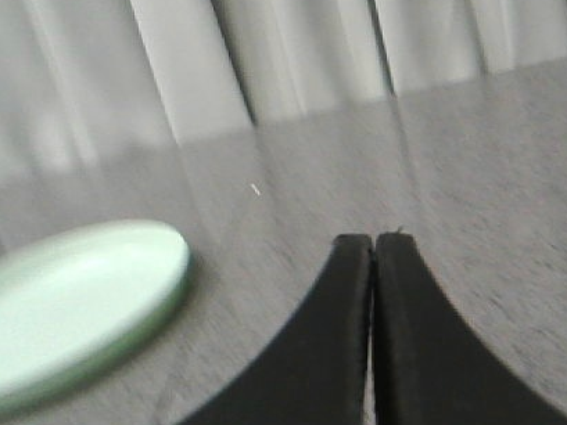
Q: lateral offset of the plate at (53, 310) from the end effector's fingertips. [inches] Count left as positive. +8.5
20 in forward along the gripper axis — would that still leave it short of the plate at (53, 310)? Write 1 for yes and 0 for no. 0
